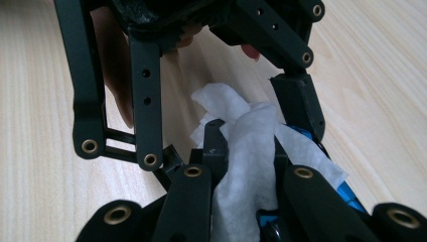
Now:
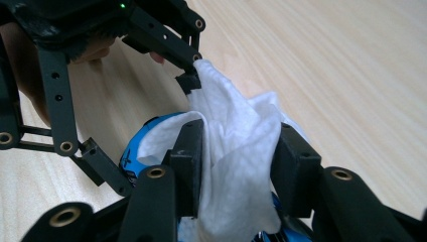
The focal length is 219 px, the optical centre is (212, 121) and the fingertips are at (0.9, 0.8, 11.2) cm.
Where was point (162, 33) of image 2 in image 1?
[272, 22]
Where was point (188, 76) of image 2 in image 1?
[292, 79]
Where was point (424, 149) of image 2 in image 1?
out of view
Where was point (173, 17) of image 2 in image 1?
[284, 0]
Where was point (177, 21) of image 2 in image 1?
[286, 5]
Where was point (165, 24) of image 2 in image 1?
[274, 9]
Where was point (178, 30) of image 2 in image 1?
[286, 18]
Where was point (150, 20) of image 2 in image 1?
[260, 4]
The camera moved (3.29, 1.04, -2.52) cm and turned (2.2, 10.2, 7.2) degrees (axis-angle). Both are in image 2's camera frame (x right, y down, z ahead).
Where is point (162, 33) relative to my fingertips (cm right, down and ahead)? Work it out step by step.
In image 1: (272, 22)
Lens distortion: small
Corrected for the turn = (272, 22) rotated by (-2.2, -10.2, -7.2) degrees = (219, 30)
Disparity in x = 219 - 162 = 57 px
Pixels from centre = 219 - 212 = 7 px
Depth = (focal length * move right - pixels from centre * move ahead) / disparity = (219 * 3.29 - 7 * (-2.52)) / 57 = (720.51 - (-17.64)) / 57 = 738.15 / 57 = 12.9 cm
Right of the camera = (x - centre x) * depth / focal length = (162 - 212) * 12.9 / 219 = -2.9 cm
Down from the camera = (y - centre y) * depth / focal length = (33 - 121) * 12.9 / 219 = -5.2 cm
Offset = (right, down, depth) - fingertips = (-2.9, -5.2, 12.9) - (0.9, 0.8, 11.2) = (-3.8, -6.0, 1.7) cm
Between the fingers? no
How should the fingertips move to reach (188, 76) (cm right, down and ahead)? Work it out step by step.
In image 1: (292, 79)
Lens distortion: small
Corrected for the turn = (292, 79) rotated by (-2.2, -10.2, -7.2) degrees = (245, 83)
Disparity in x = 245 - 188 = 57 px
Pixels from centre = 245 - 212 = 33 px
Depth = (focal length * move right - pixels from centre * move ahead) / disparity = (219 * 3.29 - 33 * (-2.52)) / 57 = (720.51 - (-83.16)) / 57 = 803.67 / 57 = 14.1 cm
Right of the camera = (x - centre x) * depth / focal length = (188 - 212) * 14.1 / 219 = -1.5 cm
Down from the camera = (y - centre y) * depth / focal length = (76 - 121) * 14.1 / 219 = -2.9 cm
Offset = (right, down, depth) - fingertips = (-1.5, -2.9, 14.1) - (0.9, 0.8, 11.2) = (-2.4, -3.7, 2.9) cm
Between the fingers? no
